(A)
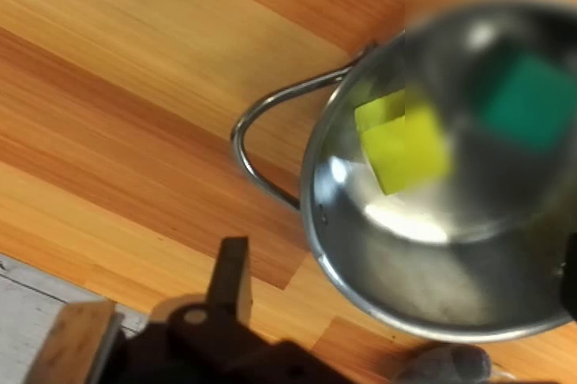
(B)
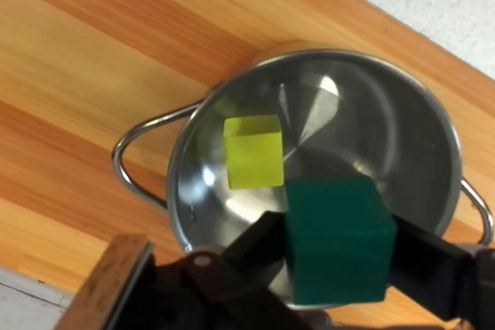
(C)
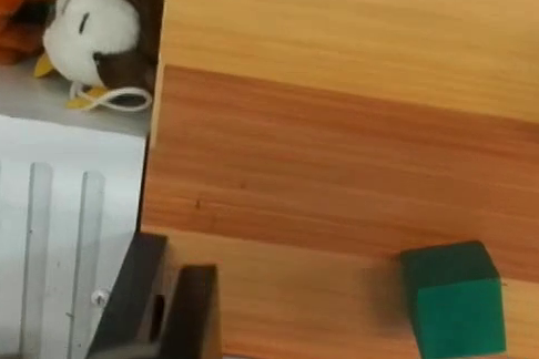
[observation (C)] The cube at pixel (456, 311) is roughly 3.3 cm across.
